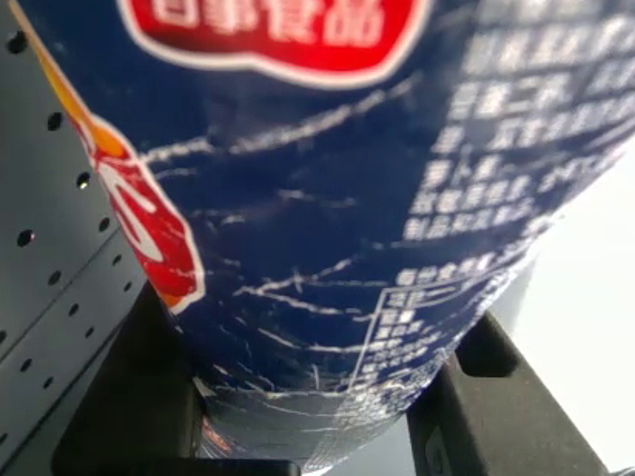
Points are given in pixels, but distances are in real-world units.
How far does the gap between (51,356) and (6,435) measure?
3.2 cm

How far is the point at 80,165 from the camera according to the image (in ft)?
0.458

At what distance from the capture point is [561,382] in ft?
0.955

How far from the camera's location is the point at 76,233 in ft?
0.499

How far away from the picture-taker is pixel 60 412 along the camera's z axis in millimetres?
191

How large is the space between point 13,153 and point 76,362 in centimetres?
10.8

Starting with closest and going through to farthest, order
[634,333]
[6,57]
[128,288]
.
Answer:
1. [6,57]
2. [128,288]
3. [634,333]

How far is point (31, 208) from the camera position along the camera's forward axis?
0.422 ft

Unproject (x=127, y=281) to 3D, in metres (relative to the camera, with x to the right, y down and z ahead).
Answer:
(-0.078, 0.018, 0.200)

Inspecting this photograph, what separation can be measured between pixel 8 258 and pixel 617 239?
361 millimetres

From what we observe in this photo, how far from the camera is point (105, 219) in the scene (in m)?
0.164

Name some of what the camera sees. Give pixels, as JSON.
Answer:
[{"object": "can", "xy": [350, 196]}]

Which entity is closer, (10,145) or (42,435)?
(10,145)

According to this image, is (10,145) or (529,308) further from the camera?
(529,308)

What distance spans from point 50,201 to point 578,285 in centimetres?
31.0

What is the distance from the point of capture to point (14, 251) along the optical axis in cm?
12.9

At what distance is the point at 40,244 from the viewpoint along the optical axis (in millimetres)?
138

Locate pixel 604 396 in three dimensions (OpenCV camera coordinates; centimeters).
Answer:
(15.4, 8.6, 28.9)
